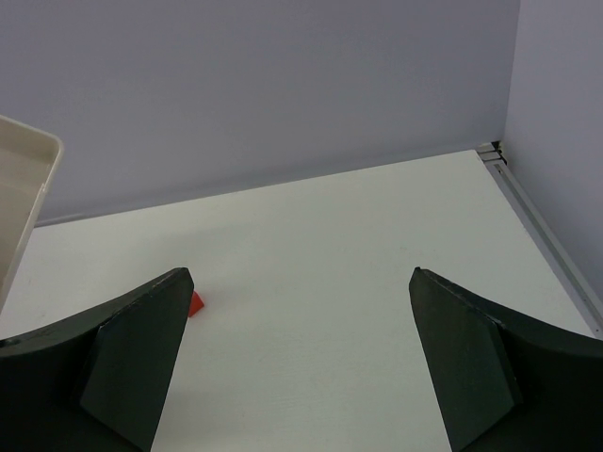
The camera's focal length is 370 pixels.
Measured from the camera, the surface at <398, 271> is 20.7 inches away.
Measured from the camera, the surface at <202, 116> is 28.4 inches away.
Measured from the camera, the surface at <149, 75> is 26.4 inches away.
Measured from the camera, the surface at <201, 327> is 21.2 inches away.
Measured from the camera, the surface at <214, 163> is 31.3 inches away.
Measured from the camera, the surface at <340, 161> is 30.5 inches away.
